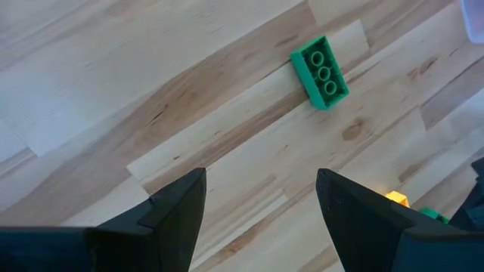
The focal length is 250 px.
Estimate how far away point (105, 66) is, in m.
0.197
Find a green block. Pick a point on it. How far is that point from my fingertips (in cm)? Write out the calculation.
Where the fingertips would meet: pixel (266, 181), depth ~ 11.0 cm
Green block: pixel (313, 60), depth ~ 23.9 cm
Forward = object depth - fingertip depth = 23.9 - 11.0 = 12.9 cm
Right of the fingertips ~ 5.8 cm
Down from the fingertips ~ -9.6 cm
Straight-line distance = sqrt(forward**2 + right**2 + down**2) = sqrt(12.9**2 + 5.8**2 + (-9.6)**2) = 17.1 cm
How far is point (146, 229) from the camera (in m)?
0.057
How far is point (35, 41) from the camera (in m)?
0.180
